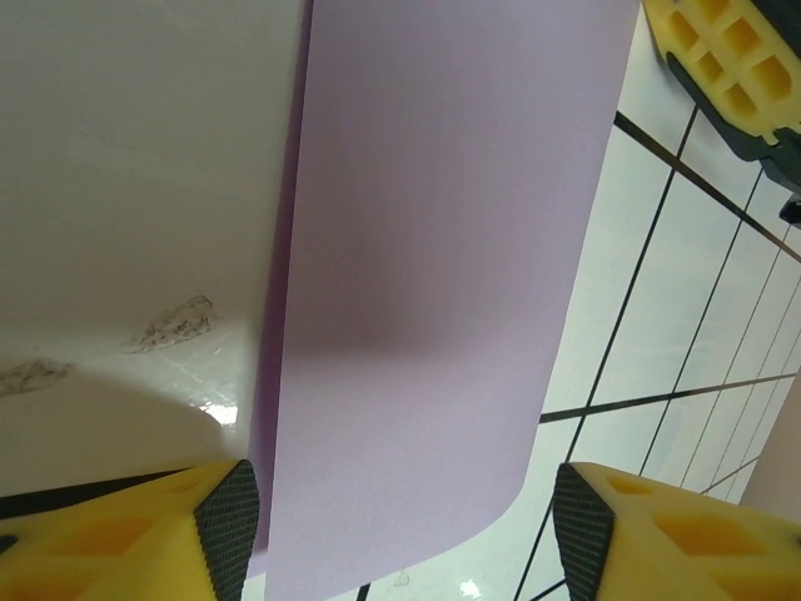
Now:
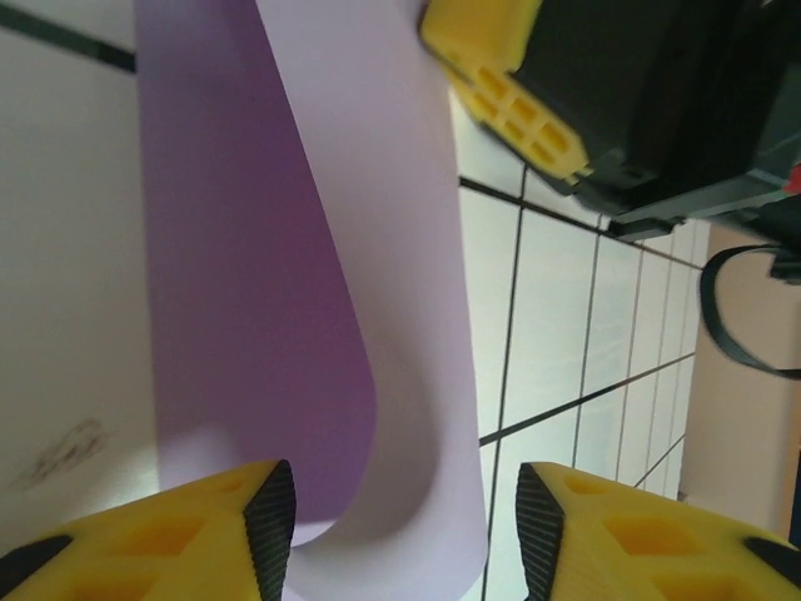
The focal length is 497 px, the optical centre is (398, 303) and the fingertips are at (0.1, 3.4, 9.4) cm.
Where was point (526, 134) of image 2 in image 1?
[726, 73]
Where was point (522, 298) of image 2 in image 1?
[646, 273]
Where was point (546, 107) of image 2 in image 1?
[777, 35]
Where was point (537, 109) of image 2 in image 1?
[764, 37]
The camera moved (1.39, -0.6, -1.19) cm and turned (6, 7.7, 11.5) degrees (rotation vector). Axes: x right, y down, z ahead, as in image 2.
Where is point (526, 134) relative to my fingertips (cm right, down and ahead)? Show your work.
In image 1: (726, 73)
Lens distortion: small
Corrected for the turn = (726, 73) rotated by (-6, -7.7, -11.5) degrees = (586, 99)
Parallax in x = 586 − 526 = 60 px
Pixels from centre = 586 − 398 = 188 px
Depth = (focal length × move right − pixels from centre × move ahead) ÷ parallax = (497 × 1.39 − 188 × (-1.19)) ÷ 60 = (690.83 − (-223.72)) ÷ 60 = 914.55 ÷ 60 = 15.2 cm
Right of the camera = (x − centre x) × depth ÷ focal length = (526 − 398) × 15.2 ÷ 497 = 3.9 cm
Down from the camera = (y − centre y) × depth ÷ focal length = (134 − 303) × 15.2 ÷ 497 = -5.2 cm
From the fingertips = (right, down, depth) − fingertips = (3.9, -5.2, 15.2) − (0.1, 3.4, 9.4) = (3.8, -8.6, 5.8) cm
Would closing now pinch that exact spot? no
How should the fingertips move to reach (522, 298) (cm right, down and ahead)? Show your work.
In image 1: (646, 273)
Lens distortion: small
Corrected for the turn = (646, 273) rotated by (-6, -7.7, -11.5) degrees = (562, 286)
Parallax in x = 562 − 522 = 40 px
Pixels from centre = 562 − 398 = 164 px
Depth = (focal length × move right − pixels from centre × move ahead) ÷ parallax = (497 × 1.39 − 164 × (-1.19)) ÷ 40 = (690.83 − (-195.16)) ÷ 40 = 885.99 ÷ 40 = 22.1 cm
Right of the camera = (x − centre x) × depth ÷ focal length = (522 − 398) × 22.1 ÷ 497 = 5.5 cm
Down from the camera = (y − centre y) × depth ÷ focal length = (298 − 303) × 22.1 ÷ 497 = -0.2 cm
From the fingertips = (right, down, depth) − fingertips = (5.5, -0.2, 22.1) − (0.1, 3.4, 9.4) = (5.4, -3.6, 12.7) cm
Would closing now pinch that exact spot? no
